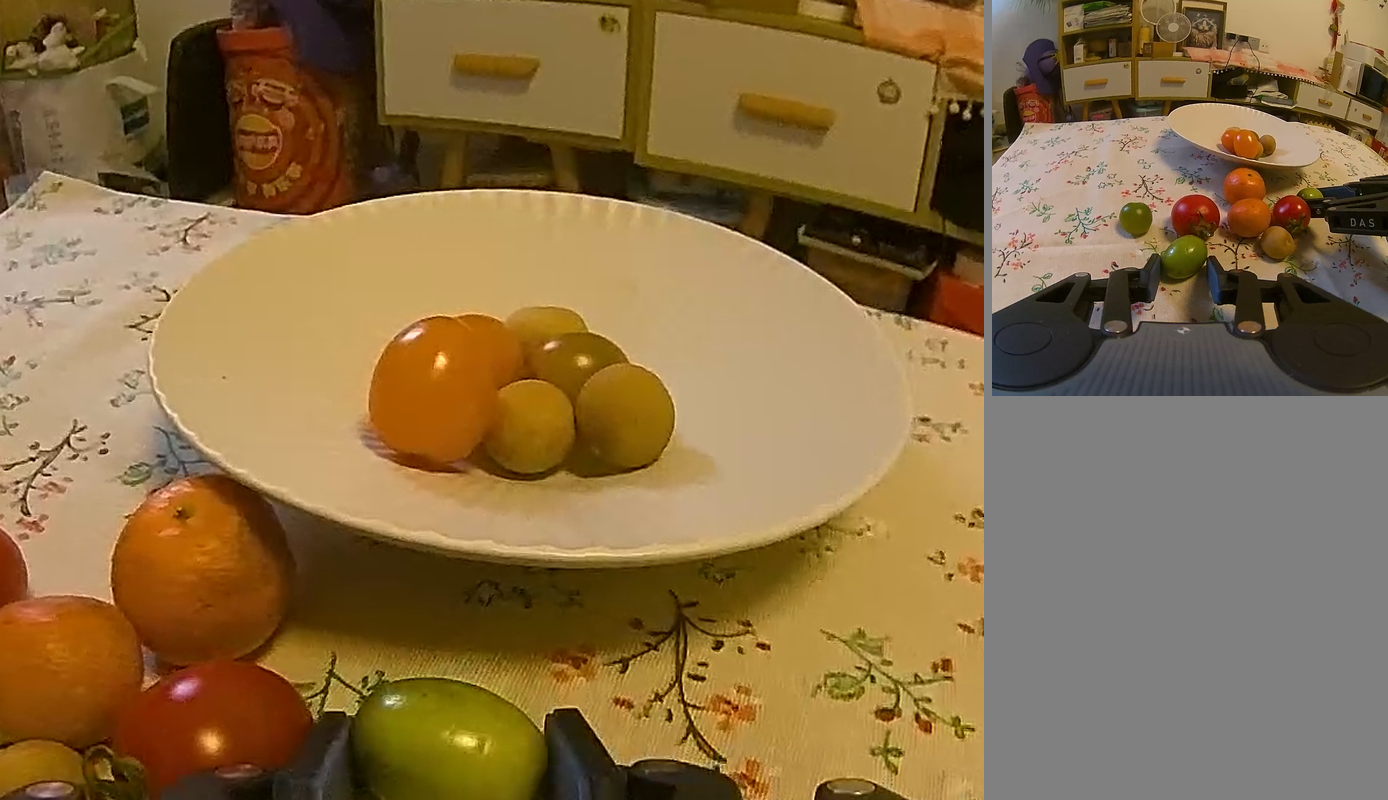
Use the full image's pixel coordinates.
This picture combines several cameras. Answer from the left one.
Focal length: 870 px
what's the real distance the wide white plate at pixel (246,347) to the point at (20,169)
around 158.3 centimetres
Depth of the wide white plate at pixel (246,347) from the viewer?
around 24.5 centimetres
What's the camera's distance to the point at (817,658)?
around 18.2 centimetres
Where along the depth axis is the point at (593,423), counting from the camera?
around 22.7 centimetres
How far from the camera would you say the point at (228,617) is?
around 17.0 centimetres
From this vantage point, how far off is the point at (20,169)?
around 149.8 centimetres
